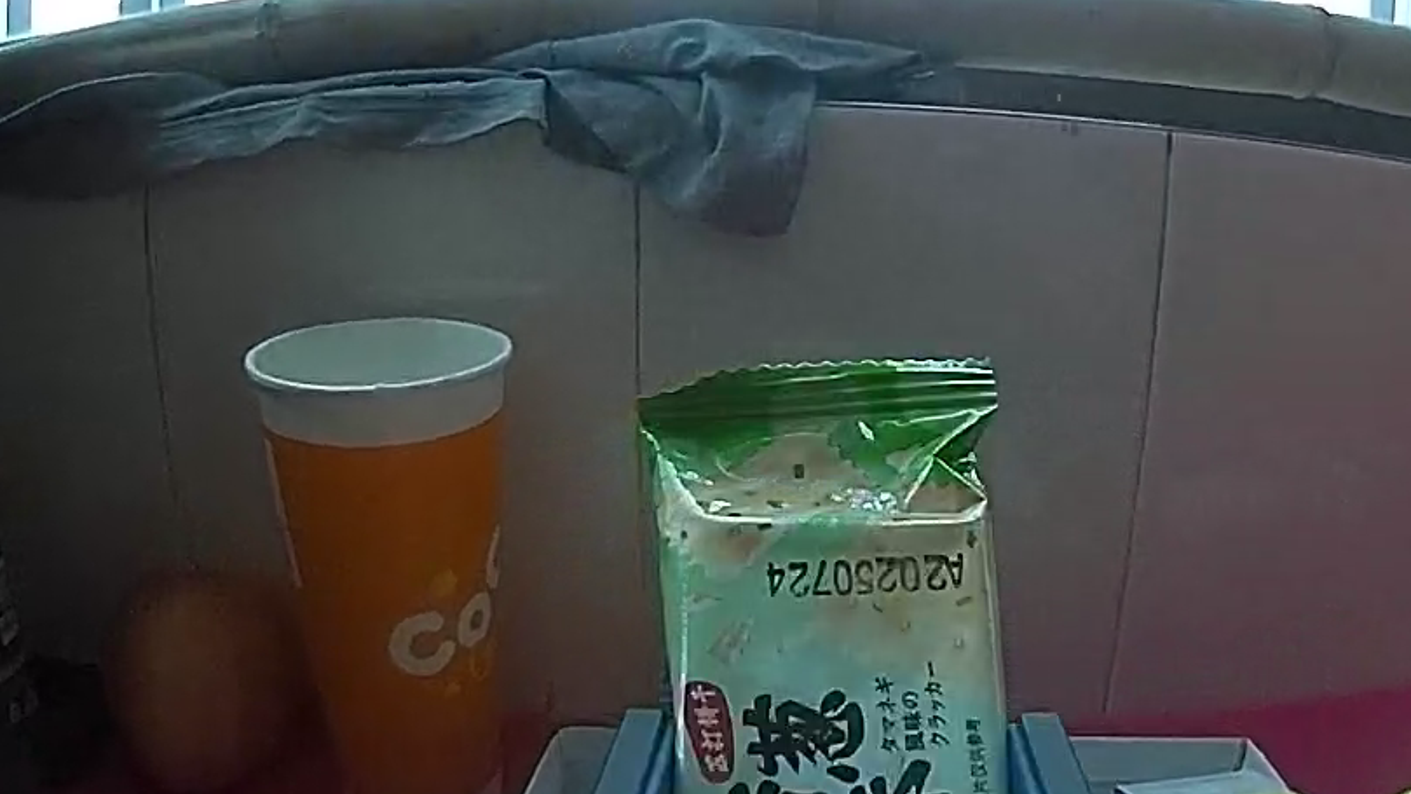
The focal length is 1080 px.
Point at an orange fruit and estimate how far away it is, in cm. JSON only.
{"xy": [203, 683], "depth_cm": 32.0}
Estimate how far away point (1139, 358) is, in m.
0.405
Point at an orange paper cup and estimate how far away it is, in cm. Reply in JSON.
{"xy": [395, 587], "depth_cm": 30.3}
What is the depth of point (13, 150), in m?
0.314
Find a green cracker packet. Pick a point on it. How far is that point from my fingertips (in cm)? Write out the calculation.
Where the fingertips would meet: pixel (839, 742), depth ≈ 13.1 cm
Green cracker packet: pixel (831, 691), depth ≈ 11.9 cm
Ahead = object depth − fingertip depth = 11.9 − 13.1 = -1.2 cm
Right of the fingertips ≈ -0.1 cm
Down from the fingertips ≈ -0.9 cm
Straight-line distance = √(ahead² + right² + down²) = √((-1.2)² + (-0.1)² + (-0.9)²) = 1.5 cm
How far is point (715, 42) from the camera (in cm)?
35.4
